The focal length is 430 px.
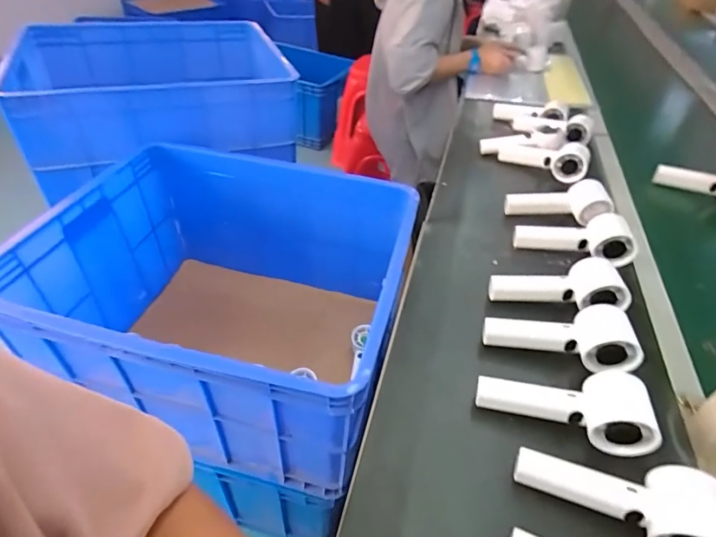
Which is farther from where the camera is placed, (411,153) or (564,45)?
(564,45)

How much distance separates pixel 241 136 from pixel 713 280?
3.431 ft

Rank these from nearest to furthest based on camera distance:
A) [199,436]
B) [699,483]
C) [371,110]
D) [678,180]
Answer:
[699,483], [199,436], [678,180], [371,110]

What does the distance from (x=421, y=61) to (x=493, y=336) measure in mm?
1017

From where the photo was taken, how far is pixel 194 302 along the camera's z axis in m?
1.069

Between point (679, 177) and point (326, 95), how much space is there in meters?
1.997

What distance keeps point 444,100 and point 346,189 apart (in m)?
0.660

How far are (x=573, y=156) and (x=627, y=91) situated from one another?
57.6cm

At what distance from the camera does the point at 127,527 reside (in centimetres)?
25.1

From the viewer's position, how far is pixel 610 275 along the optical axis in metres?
0.541

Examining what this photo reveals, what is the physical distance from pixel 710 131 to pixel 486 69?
0.609 metres

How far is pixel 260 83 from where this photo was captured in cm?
99.5

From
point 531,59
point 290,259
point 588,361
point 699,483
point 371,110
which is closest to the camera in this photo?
point 699,483

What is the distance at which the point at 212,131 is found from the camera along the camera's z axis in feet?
3.334

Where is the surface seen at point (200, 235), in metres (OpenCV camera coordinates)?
(-0.396, -0.082, 1.091)

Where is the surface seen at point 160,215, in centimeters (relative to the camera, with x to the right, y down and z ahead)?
(-47.5, -12.7, 104.2)

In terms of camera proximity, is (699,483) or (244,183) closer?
(699,483)

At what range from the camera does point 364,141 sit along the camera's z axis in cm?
172.0

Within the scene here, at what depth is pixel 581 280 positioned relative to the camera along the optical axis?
546mm

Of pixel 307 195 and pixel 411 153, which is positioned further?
pixel 411 153

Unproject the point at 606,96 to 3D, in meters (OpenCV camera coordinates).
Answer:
(0.698, -0.484, 1.216)

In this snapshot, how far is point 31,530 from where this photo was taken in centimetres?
18.3

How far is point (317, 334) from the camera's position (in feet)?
3.380
